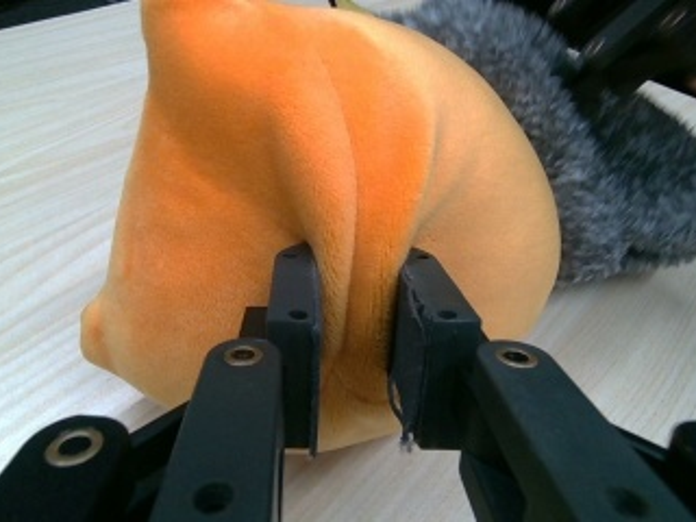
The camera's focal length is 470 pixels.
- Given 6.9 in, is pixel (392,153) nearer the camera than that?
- Yes.
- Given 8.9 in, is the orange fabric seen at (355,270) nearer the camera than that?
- Yes.
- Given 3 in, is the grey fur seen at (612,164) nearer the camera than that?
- No.
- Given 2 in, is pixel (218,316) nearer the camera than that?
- No.
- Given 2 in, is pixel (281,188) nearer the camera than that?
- No.
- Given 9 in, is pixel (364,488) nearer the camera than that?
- Yes.
